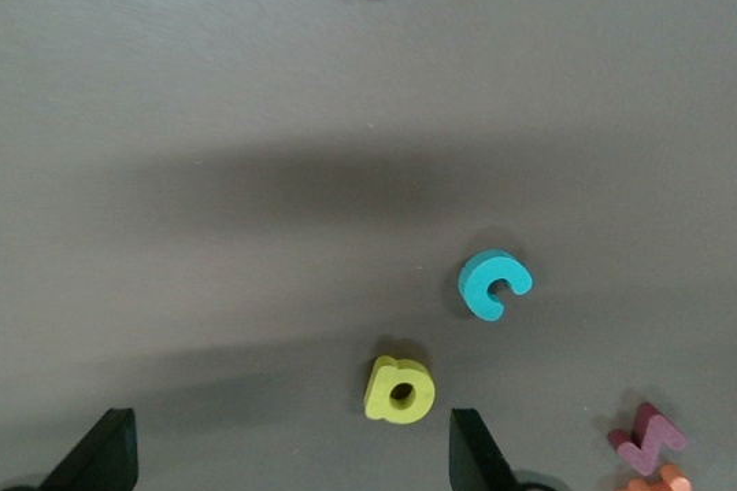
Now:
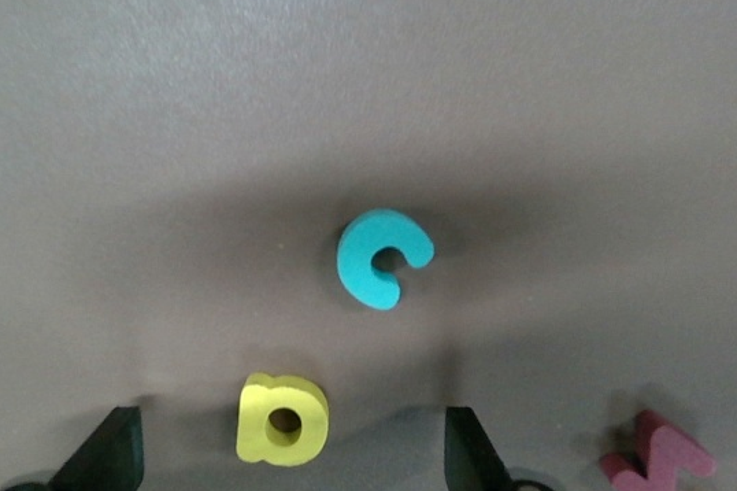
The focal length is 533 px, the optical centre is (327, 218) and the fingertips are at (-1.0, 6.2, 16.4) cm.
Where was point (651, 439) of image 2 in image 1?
[648, 423]
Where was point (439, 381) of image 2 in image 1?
[515, 373]
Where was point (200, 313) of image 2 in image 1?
[351, 309]
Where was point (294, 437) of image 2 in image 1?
[408, 403]
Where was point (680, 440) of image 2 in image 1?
[666, 424]
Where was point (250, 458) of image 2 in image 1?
[374, 416]
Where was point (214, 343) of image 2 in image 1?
[358, 332]
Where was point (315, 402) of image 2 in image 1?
[429, 381]
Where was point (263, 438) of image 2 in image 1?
[386, 402]
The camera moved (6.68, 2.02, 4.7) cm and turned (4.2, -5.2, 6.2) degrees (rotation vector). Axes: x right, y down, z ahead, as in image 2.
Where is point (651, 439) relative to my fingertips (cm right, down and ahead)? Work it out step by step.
Match in image 1: (648, 423)
Lens distortion: small
Without the rotation = (648, 423) rotated by (-4.2, 5.2, -6.2) degrees = (754, 442)
Parallax in x = 754 - 651 = 103 px
Pixels from centre = 754 - 327 = 427 px
Depth = (focal length * move right - pixels from centre * move ahead) / parallax = (533 * 6.68 - 427 * 4.7) / 103 = (3560.44 - 2006.9) / 103 = 1553.54 / 103 = 15.1 cm
Right of the camera = (x - centre x) * depth / focal length = (651 - 327) * 15.1 / 533 = 9.2 cm
Down from the camera = (y - centre y) * depth / focal length = (439 - 218) * 15.1 / 533 = 6.3 cm
Offset = (right, down, depth) - fingertips = (9.2, 6.3, 15.1) - (-1.0, 6.2, 16.4) = (10.2, 0.1, -1.3) cm
Between the fingers? no
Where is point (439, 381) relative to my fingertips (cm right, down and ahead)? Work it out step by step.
Match in image 1: (515, 373)
Lens distortion: small
Without the rotation = (515, 373) rotated by (-4.2, 5.2, -6.2) degrees = (596, 398)
Parallax in x = 596 - 439 = 157 px
Pixels from centre = 596 - 327 = 269 px
Depth = (focal length * move right - pixels from centre * move ahead) / parallax = (533 * 6.68 - 269 * 4.7) / 157 = (3560.44 - 1264.3) / 157 = 2296.14 / 157 = 14.6 cm
Right of the camera = (x - centre x) * depth / focal length = (439 - 327) * 14.6 / 533 = 3.1 cm
Down from the camera = (y - centre y) * depth / focal length = (381 - 218) * 14.6 / 533 = 4.5 cm
Offset = (right, down, depth) - fingertips = (3.1, 4.5, 14.6) - (-1.0, 6.2, 16.4) = (4.1, -1.7, -1.8) cm
Between the fingers? no
